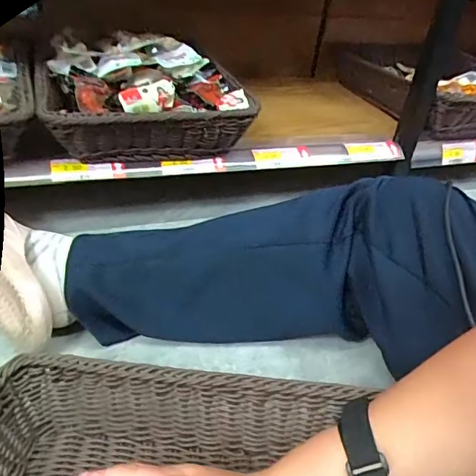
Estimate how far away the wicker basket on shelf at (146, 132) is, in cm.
69.3
